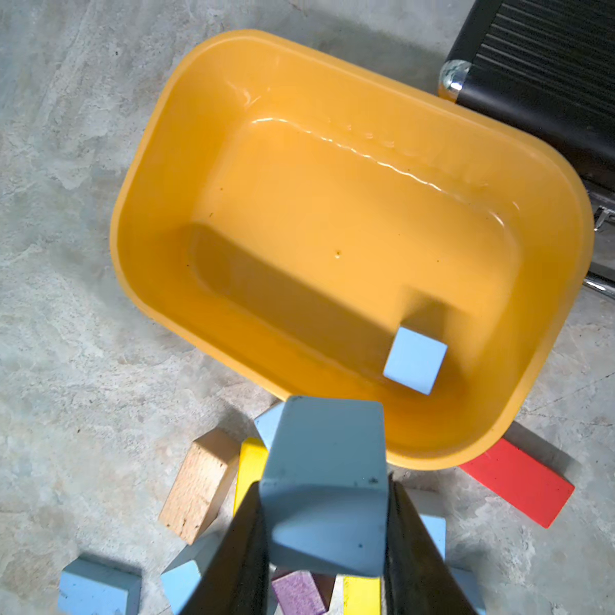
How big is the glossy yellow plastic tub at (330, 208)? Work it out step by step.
True span: about 24.3 cm
Edge pixels: (138, 149), (553, 342)
Span in the image = sqrt((553 - 138)^2 + (342 - 149)^2) = 458 px
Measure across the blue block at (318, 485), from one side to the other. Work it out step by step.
True span: about 2.8 cm
Edge pixels: (260, 481), (387, 490)
Span in the image = sqrt((387 - 260)^2 + (490 - 481)^2) = 127 px
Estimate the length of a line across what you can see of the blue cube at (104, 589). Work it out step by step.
True span: about 6.4 cm
Edge pixels: (59, 584), (140, 593)
Span in the image = sqrt((140 - 59)^2 + (593 - 584)^2) = 81 px
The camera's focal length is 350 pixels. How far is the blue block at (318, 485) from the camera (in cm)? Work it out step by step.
Depth = focal length * true span / span in the image = 350 * 2.8 / 127 = 7.7 cm
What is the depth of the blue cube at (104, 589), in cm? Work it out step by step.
Depth = focal length * true span / span in the image = 350 * 6.4 / 81 = 27.7 cm
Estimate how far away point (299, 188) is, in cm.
24.9
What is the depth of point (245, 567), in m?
0.070
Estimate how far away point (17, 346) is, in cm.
30.0
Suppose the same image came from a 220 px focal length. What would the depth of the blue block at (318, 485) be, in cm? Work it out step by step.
Depth = focal length * true span / span in the image = 220 * 2.8 / 127 = 4.9 cm
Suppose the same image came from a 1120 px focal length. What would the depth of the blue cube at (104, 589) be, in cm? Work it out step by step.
Depth = focal length * true span / span in the image = 1120 * 6.4 / 81 = 88.5 cm
